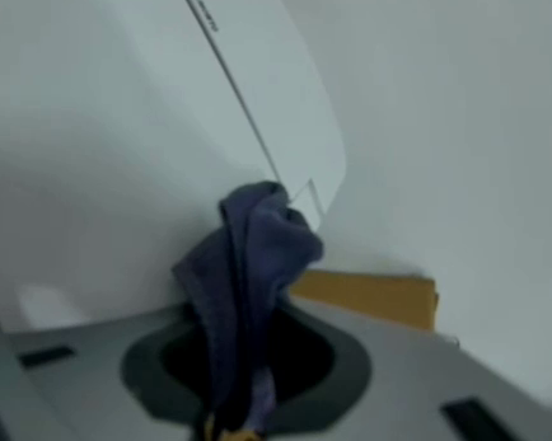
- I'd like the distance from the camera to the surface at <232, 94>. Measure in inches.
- ~4.3 inches.
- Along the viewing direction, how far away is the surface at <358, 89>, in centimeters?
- ~31.1 centimeters.
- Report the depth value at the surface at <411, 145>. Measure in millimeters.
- ~325 millimeters.
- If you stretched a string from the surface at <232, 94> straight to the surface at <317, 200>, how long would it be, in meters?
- ~0.130 meters.
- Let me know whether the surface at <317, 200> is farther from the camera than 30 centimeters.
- No.
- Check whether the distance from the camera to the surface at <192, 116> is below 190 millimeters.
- Yes.
